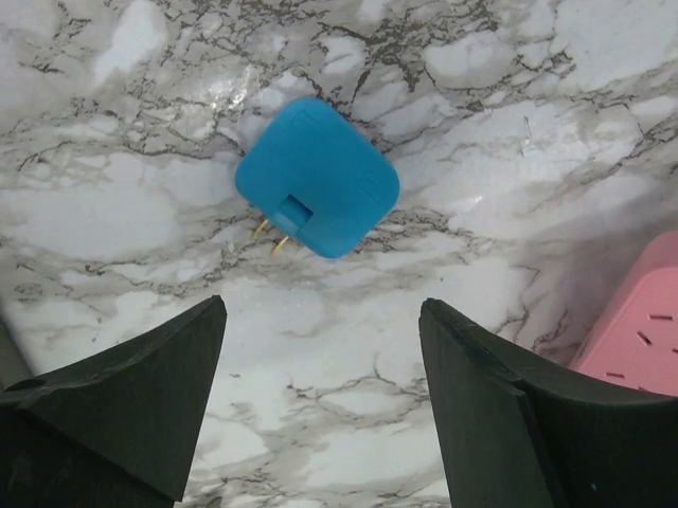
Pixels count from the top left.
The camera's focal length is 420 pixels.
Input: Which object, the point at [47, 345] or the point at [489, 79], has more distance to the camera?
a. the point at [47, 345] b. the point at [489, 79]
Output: a.
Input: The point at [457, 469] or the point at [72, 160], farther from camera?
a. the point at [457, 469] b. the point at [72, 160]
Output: b.
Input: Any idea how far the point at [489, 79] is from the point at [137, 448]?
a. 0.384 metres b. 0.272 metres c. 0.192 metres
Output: c.
